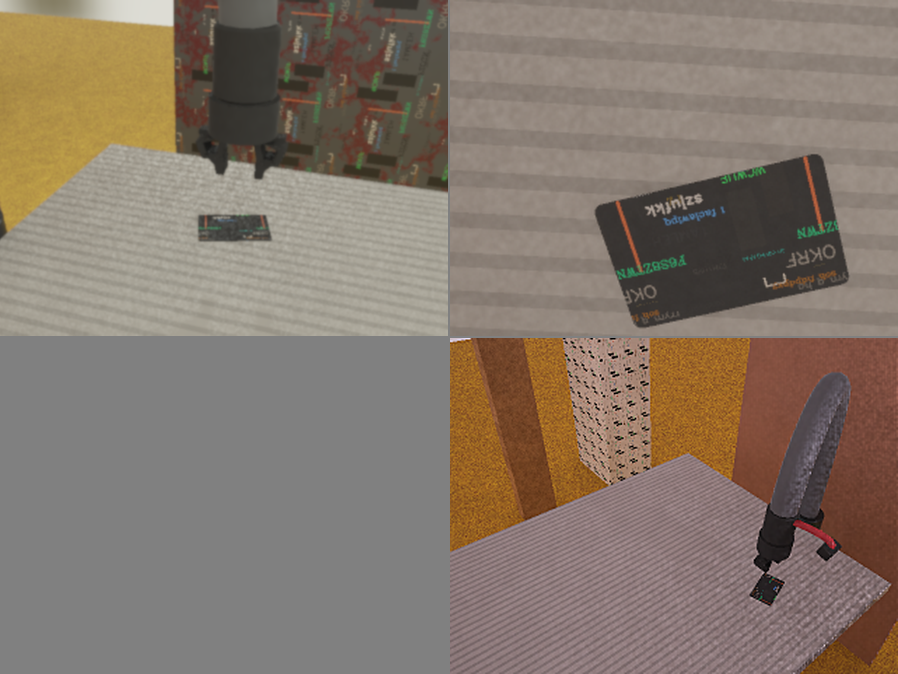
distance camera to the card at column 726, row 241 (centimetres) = 22.0
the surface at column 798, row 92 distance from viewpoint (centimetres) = 19.9
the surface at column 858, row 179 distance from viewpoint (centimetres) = 20.7
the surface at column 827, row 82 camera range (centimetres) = 19.6
